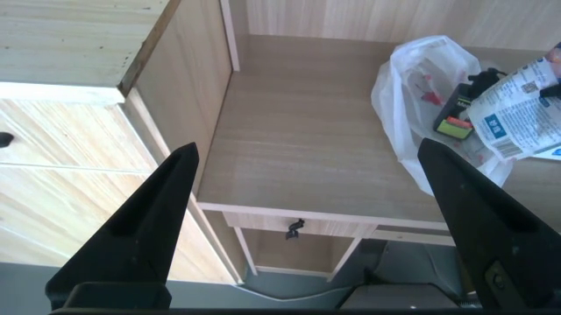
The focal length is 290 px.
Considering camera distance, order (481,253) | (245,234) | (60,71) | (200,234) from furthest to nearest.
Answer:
(245,234)
(200,234)
(60,71)
(481,253)

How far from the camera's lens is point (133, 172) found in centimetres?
37.2

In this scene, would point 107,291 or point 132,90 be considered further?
point 132,90

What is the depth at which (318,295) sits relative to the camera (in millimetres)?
1040

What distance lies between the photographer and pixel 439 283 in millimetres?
1048

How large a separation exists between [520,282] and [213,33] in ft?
1.718

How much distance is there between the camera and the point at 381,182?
491 mm

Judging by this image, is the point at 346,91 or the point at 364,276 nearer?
the point at 346,91

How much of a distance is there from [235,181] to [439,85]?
0.455 meters

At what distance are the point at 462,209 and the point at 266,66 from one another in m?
0.614

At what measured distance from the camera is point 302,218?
1.612ft

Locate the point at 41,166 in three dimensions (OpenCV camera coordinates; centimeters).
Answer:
(-31.3, 0.4, 37.8)

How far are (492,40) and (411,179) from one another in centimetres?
44.6

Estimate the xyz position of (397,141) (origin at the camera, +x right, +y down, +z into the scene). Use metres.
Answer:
(0.187, -0.036, 0.466)

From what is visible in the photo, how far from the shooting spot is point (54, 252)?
0.809 m

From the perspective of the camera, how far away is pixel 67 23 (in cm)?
30.5

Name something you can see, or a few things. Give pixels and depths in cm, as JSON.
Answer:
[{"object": "bag", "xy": [411, 97], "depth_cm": 59.2}]

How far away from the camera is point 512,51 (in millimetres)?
681
